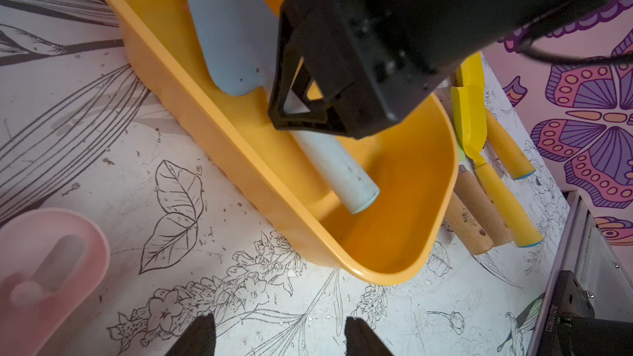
1. Please state the horizontal and vertical adjustment that aligns the gripper's axis with the pink dustpan handle at column 19, row 287. I need it in centimeters. No need to be exact. Reply in plain English.
It needs 10 centimeters to the left and 2 centimeters up.
2. fingertips to the box at column 397, row 211 under 30 centimeters?
Yes.
3. Quick one: depth of the pink dustpan handle at column 19, row 287, in centimeters? No need to be exact. Reply in plain English.
Estimated at 9 centimeters.
